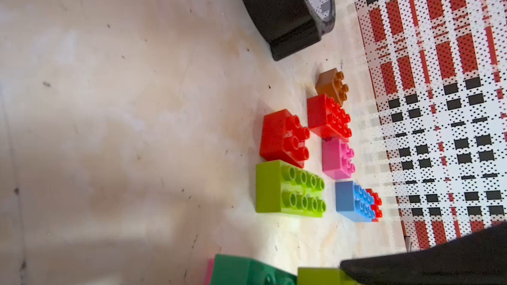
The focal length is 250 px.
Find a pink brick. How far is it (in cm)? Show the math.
Pixel: (338, 153)
Endpoints: (322, 159), (351, 158)
Apparent size = sqrt((351 - 322)^2 + (159 - 158)^2) = 29 px
Physical size ≈ 2.9 cm
Depth = focal length * physical size / apparent size = 250 * 2.9 / 29 = 25.0 cm
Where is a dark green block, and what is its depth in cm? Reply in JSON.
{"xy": [243, 278], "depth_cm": 9.5}
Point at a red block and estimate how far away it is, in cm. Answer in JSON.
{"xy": [328, 119], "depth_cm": 24.4}
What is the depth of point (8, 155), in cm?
7.7
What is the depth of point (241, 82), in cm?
17.7
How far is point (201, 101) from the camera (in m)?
0.143
